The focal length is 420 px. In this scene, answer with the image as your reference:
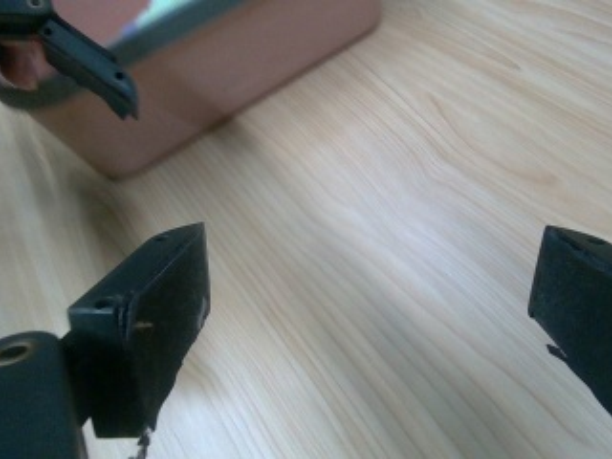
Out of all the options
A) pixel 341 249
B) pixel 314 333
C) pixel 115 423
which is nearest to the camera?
pixel 115 423

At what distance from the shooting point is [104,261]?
0.865 feet

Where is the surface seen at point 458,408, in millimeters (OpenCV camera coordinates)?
(67, 78, 178)

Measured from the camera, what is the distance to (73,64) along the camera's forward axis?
16.2 cm

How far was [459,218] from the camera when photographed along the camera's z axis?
0.733 feet

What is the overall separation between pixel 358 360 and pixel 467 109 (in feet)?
0.566

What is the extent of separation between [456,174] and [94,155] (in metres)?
0.224

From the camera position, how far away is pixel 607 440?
16.0cm

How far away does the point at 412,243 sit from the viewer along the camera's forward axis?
0.730 feet

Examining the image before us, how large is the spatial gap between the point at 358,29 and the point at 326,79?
47 millimetres

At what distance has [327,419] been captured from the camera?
18.8 centimetres

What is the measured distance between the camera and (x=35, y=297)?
0.856 ft

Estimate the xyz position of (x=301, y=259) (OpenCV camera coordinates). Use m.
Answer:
(-0.002, 0.017, 0.233)

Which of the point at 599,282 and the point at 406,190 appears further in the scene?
the point at 406,190

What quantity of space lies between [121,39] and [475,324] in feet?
0.759

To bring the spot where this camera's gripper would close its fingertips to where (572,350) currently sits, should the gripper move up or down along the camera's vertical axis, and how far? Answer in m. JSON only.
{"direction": "down", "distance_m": 0.018}

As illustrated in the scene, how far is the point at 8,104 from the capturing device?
0.228 meters

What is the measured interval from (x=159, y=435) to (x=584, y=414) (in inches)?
7.51

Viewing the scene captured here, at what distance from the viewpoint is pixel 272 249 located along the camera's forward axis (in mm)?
240

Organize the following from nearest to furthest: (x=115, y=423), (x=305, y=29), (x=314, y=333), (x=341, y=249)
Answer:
(x=115, y=423), (x=314, y=333), (x=341, y=249), (x=305, y=29)

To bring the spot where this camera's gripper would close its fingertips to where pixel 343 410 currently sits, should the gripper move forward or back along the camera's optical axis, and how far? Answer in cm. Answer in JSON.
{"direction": "forward", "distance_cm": 7.7}

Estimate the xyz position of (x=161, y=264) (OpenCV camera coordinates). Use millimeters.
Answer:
(-26, 6, 77)

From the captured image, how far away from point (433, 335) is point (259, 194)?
0.134 m

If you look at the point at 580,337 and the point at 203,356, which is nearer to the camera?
the point at 580,337

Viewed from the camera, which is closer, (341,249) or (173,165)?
(341,249)

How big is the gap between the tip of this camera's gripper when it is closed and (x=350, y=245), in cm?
11.9

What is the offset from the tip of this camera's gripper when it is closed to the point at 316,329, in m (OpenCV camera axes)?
(-0.009, 0.044, 0.099)
